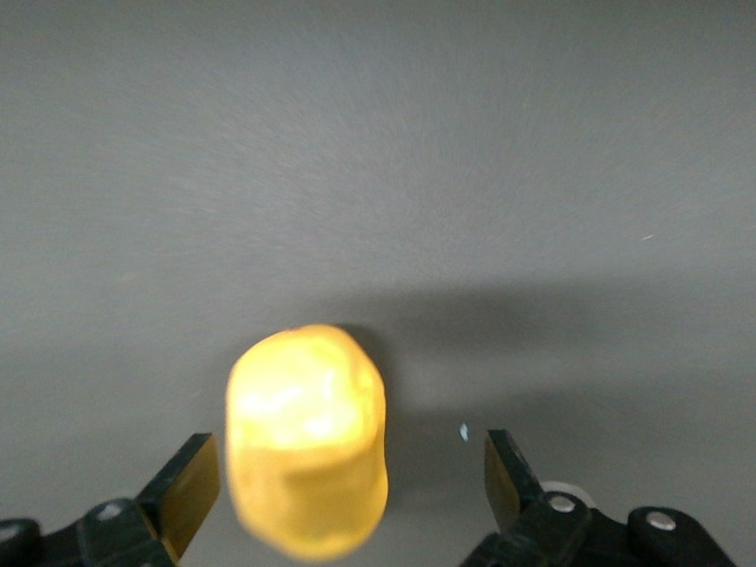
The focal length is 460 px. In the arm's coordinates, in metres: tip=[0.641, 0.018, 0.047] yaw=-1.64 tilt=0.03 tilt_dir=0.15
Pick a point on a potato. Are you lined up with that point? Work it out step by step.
Potato: at (307, 438)
Going straight down, the gripper lands at: (352, 461)
Offset right in the picture ≈ -0.015 m
Offset up in the picture ≈ 0.012 m
Picture right, in the arm's axes = (cos(yaw), sin(yaw)) = (cos(-1.64), sin(-1.64)) = (-0.069, -0.998)
Picture up, in the arm's axes = (-sin(yaw), cos(yaw)) = (0.998, -0.069)
Move = offset right × picture right + offset up × picture up = -0.015 × (-0.069, -0.998) + 0.012 × (0.998, -0.069) = (0.013, 0.014) m
Target = tip + move = (0.641, 0.018) + (0.013, 0.014) = (0.654, 0.032) m
Distance to move = √(0.013² + 0.014²) = 0.019 m
Lined up (within 0.02 m)? 0.019 < 0.02, so yes
